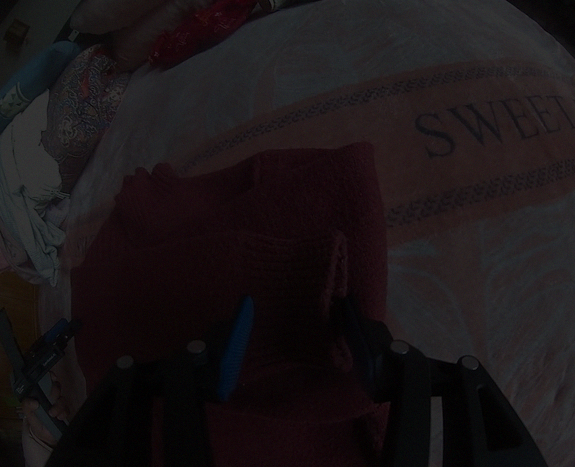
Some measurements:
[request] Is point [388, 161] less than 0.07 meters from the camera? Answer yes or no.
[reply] no
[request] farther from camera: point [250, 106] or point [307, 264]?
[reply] point [250, 106]
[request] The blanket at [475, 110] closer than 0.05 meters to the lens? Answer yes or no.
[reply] no
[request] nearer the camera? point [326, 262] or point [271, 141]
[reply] point [326, 262]
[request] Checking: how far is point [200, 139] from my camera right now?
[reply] approximately 0.248 meters
